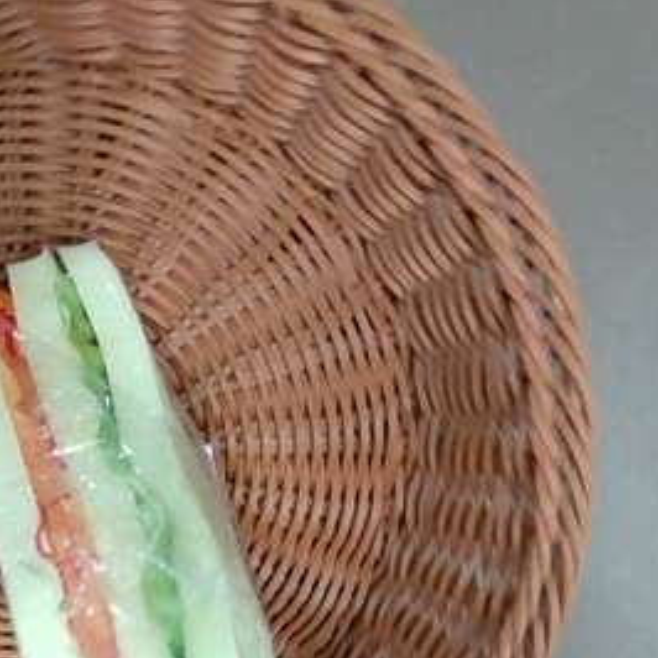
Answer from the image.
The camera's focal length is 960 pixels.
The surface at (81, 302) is 2 in above the table.
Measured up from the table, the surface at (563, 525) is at 2 in.
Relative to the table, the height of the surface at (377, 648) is 1 in.
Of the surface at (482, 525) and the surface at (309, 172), the surface at (309, 172) is lower.
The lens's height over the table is 12 in.
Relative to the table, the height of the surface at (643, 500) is 0 in.
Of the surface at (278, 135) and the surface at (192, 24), the surface at (278, 135) is lower.
